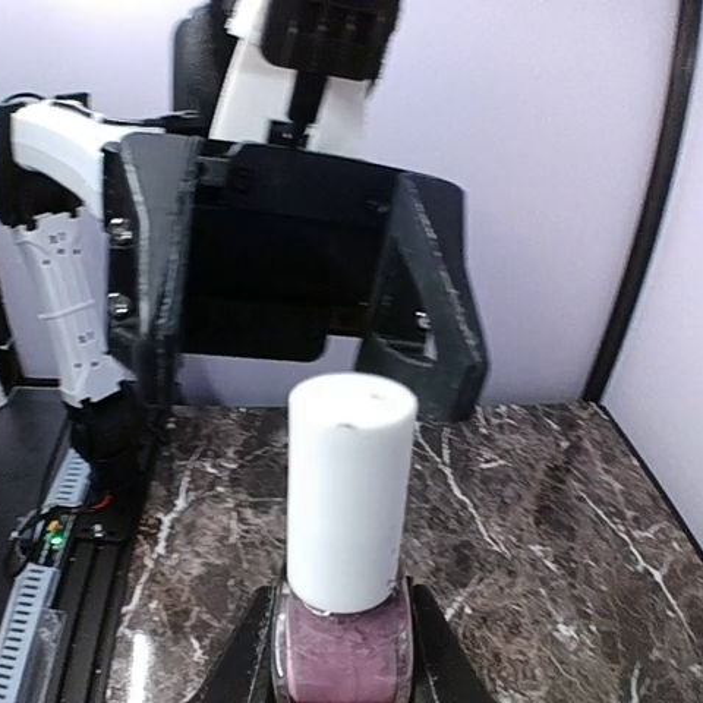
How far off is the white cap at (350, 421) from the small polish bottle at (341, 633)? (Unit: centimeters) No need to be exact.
3 cm
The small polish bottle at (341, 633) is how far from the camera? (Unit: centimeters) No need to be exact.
7 cm
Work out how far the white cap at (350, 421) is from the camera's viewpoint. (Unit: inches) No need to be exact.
2 in
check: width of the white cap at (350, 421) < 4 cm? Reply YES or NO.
YES
